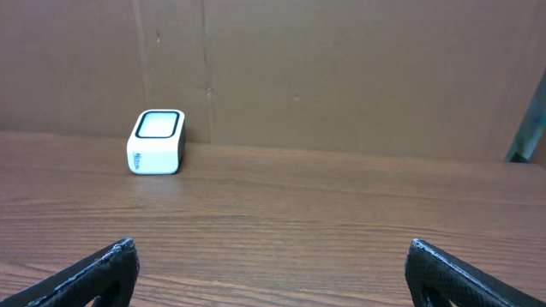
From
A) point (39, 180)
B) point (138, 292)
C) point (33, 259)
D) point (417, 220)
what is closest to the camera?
point (138, 292)

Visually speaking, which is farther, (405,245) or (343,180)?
(343,180)

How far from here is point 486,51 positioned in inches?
20.70

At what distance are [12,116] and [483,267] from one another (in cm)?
99.3

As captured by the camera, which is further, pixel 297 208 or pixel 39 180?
pixel 39 180

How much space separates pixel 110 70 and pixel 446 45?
0.70 m

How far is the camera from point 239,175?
0.52 meters

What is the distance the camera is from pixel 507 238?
0.39 metres

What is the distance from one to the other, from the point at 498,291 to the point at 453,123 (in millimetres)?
628

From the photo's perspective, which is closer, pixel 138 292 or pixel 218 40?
pixel 138 292

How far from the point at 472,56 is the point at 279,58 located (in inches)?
14.61

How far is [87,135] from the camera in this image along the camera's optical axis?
0.67 m

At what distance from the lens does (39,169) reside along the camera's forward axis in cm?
51.2

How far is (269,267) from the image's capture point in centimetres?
32.5

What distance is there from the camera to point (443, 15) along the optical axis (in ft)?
1.67

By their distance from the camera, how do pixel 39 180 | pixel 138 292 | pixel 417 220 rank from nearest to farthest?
pixel 138 292 < pixel 417 220 < pixel 39 180

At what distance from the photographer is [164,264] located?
323 millimetres

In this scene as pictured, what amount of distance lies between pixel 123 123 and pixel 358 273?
602 millimetres

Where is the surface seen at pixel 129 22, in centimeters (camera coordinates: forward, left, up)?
(56.3, 29.7, 26.9)

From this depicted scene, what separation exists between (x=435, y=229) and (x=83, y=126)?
0.77 meters

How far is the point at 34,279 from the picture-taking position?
29.7 cm

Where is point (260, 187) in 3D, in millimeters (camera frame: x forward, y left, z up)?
(483, 22, -59)

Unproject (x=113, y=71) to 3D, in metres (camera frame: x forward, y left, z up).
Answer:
(0.608, 0.354, 0.182)
